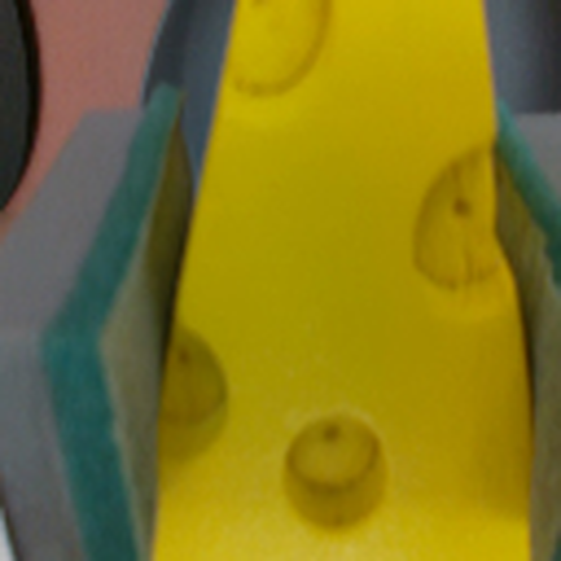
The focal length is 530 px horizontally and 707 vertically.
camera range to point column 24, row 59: 17 cm
